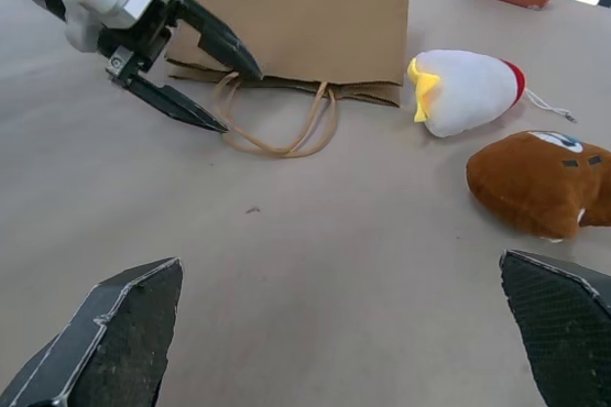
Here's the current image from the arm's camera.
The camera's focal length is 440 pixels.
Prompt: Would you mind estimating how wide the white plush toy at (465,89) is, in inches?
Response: Approx. 2.2 inches.

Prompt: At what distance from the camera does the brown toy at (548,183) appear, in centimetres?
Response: Approx. 24.6 centimetres.

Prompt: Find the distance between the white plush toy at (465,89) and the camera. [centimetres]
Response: Approx. 31.8 centimetres.

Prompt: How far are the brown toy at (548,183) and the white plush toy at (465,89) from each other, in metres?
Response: Approx. 0.106 metres.

